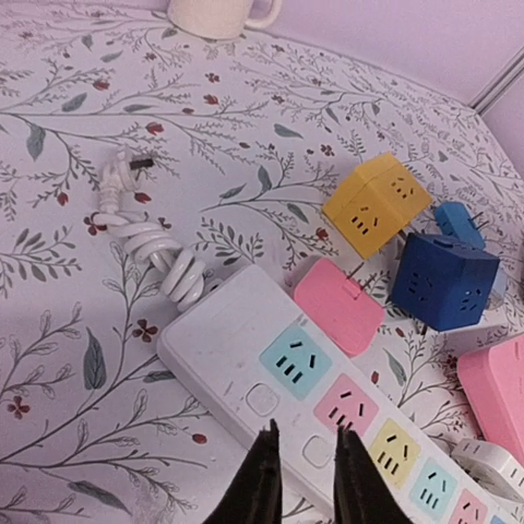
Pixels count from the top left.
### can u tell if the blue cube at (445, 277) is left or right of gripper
Right

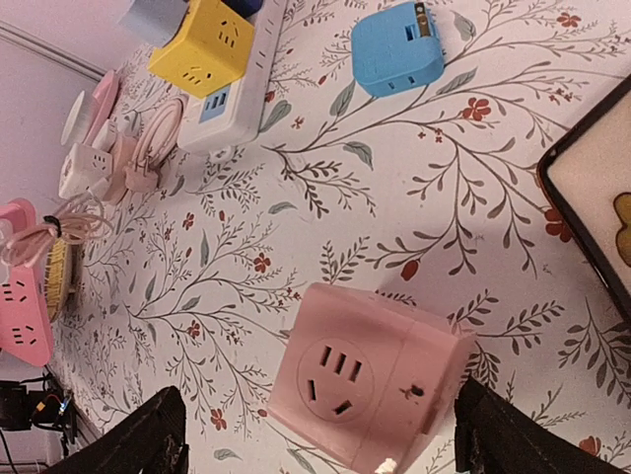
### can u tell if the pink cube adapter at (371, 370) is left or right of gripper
Right

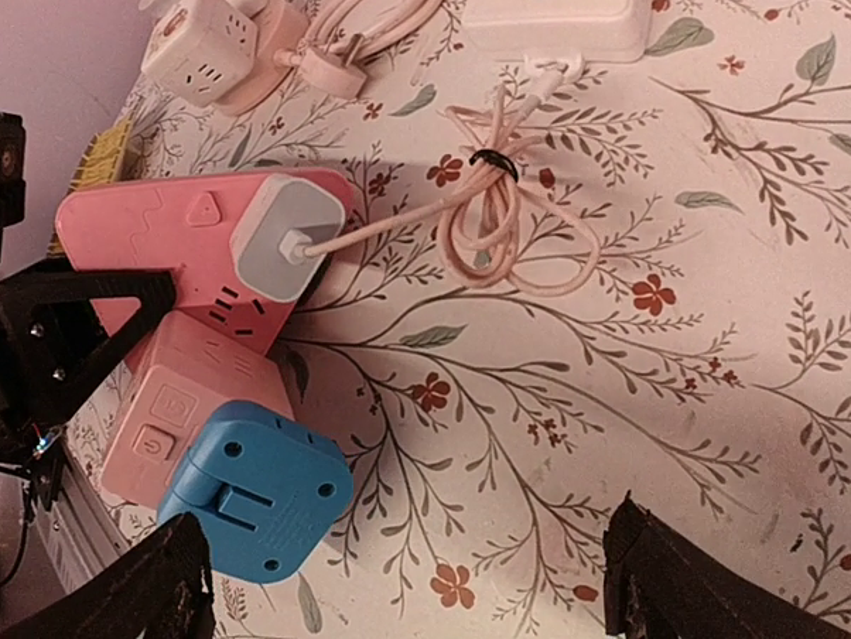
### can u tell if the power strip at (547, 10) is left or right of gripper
Right

